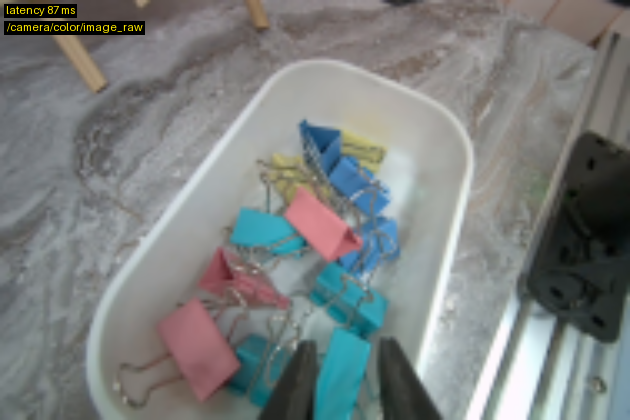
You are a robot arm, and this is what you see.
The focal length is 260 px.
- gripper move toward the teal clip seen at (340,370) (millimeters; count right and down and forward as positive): -4, 48, 22
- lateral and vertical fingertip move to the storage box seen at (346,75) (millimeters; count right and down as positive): -2, -80
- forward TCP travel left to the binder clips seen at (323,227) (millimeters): 81
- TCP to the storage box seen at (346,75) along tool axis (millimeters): 171
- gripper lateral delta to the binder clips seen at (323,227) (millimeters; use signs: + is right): -16
